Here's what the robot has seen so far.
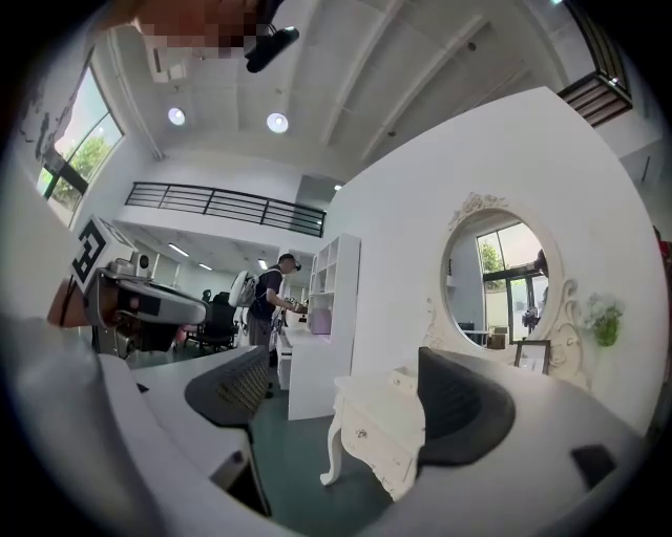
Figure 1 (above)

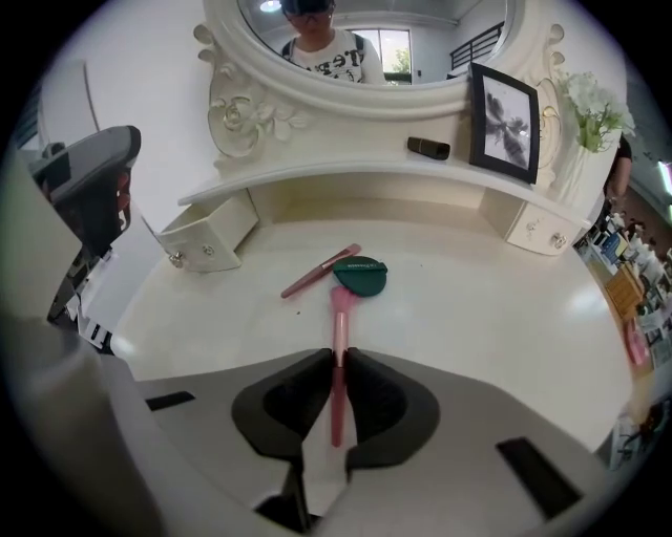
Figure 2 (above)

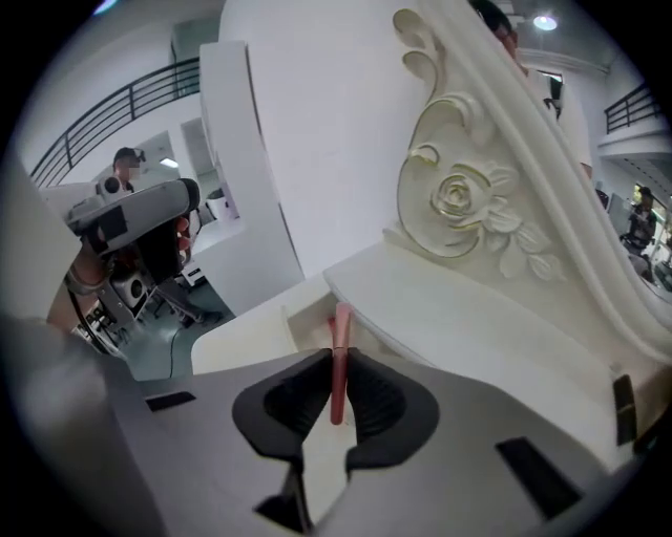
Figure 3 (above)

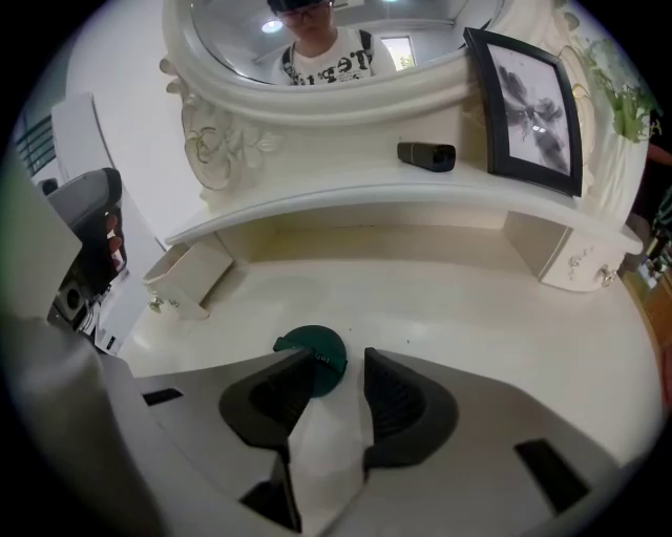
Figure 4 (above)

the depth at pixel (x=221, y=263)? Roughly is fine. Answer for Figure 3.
Along the camera's viewing axis, pixel (x=221, y=263) is 0.8 metres out.
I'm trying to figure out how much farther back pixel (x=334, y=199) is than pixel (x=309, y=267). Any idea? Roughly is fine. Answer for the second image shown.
The depth of pixel (x=334, y=199) exceeds that of pixel (x=309, y=267) by 0.1 metres.
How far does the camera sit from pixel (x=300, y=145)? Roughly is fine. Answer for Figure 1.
In camera coordinates, pixel (x=300, y=145) has a depth of 3.9 metres.
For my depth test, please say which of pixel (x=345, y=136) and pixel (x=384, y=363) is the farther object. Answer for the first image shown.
Out of pixel (x=345, y=136) and pixel (x=384, y=363), the one further from the camera is pixel (x=345, y=136).
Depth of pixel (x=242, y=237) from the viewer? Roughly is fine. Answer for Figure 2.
In camera coordinates, pixel (x=242, y=237) has a depth of 0.2 metres.
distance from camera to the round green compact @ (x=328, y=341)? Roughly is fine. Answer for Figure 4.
The camera sees the round green compact @ (x=328, y=341) at a depth of 0.1 metres.
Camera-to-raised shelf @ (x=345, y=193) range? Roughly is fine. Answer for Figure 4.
The distance between the lens and the raised shelf @ (x=345, y=193) is 0.1 metres.
